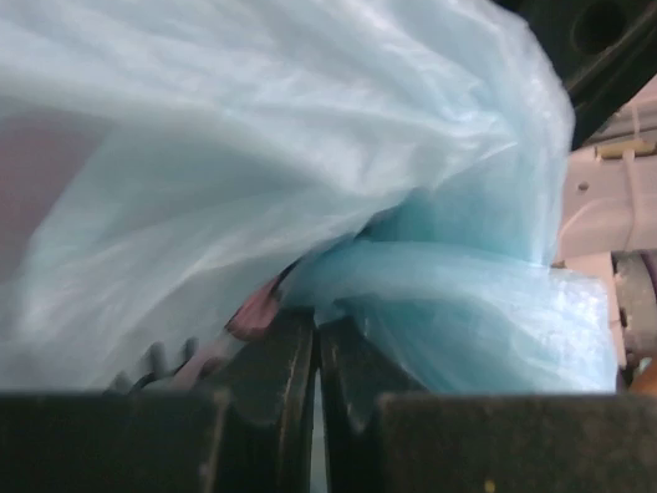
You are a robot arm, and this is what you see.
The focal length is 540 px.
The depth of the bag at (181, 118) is 76 millimetres.
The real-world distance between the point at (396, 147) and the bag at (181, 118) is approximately 34 millimetres.
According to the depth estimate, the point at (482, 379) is 92 millimetres from the camera.
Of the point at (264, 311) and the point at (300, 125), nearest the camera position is the point at (300, 125).
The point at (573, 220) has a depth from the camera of 355 millimetres.
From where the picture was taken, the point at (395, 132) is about 87 millimetres away.
